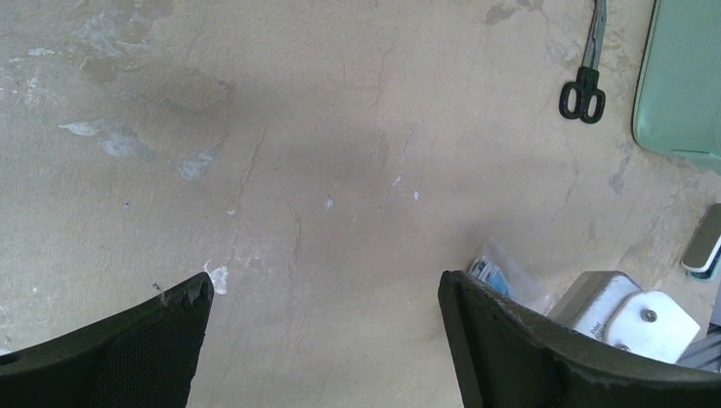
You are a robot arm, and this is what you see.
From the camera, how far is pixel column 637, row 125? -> About 17.1 in
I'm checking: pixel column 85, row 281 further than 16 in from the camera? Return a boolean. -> False
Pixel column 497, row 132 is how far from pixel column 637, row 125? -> About 7.8 in
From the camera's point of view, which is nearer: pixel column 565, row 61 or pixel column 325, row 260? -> Pixel column 325, row 260
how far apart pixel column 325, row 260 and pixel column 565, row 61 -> About 10.8 in
